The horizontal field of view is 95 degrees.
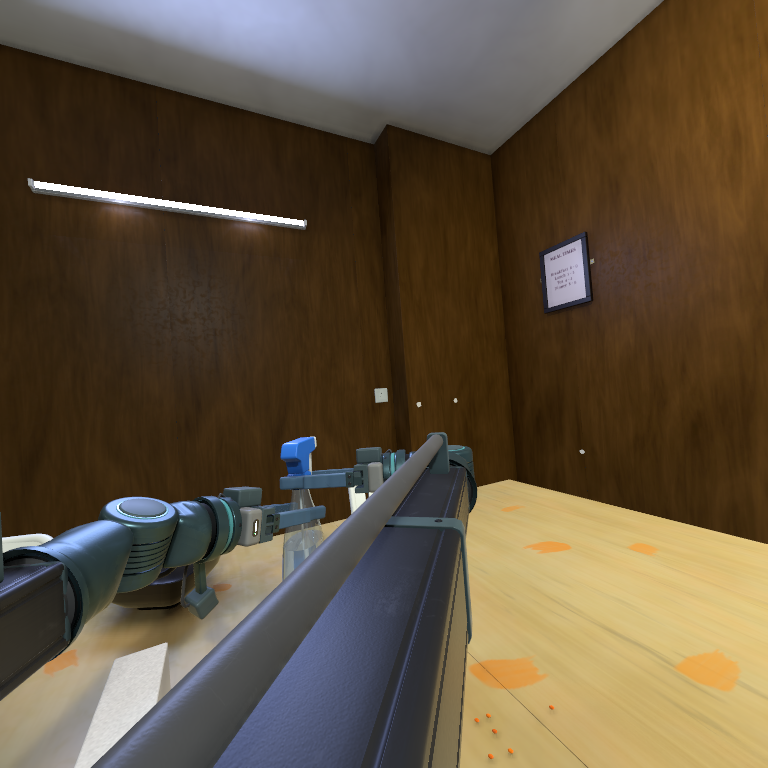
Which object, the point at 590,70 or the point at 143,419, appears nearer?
the point at 143,419

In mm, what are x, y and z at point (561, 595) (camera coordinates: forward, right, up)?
(529, 266, -317)

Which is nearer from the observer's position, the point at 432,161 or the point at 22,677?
the point at 22,677

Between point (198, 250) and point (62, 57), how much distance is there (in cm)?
96.5

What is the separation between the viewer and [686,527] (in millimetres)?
724

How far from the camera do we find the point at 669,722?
1.070 feet

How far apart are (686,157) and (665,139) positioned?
143 mm

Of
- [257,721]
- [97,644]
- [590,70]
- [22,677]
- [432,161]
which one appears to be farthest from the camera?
[432,161]

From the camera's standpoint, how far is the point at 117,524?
0.969 feet

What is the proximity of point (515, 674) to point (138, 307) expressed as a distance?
1987mm

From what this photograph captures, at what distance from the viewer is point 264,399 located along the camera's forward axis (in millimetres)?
1930

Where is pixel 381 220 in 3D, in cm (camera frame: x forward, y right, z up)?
(228.1, -1.6, 105.8)

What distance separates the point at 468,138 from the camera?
2.328 m

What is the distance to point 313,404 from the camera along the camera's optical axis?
204.8 centimetres

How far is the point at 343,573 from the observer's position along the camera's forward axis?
0.380 ft

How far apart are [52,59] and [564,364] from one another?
295.3cm

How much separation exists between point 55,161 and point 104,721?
88.32 inches

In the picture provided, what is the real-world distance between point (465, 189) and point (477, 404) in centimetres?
146.0

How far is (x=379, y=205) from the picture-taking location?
229.4 cm

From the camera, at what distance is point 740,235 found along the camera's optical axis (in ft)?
4.511

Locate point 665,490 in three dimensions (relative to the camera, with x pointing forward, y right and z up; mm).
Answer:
(1655, 1322, -500)

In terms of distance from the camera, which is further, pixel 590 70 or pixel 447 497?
pixel 590 70

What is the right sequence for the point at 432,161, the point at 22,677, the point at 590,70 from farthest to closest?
the point at 432,161 → the point at 590,70 → the point at 22,677
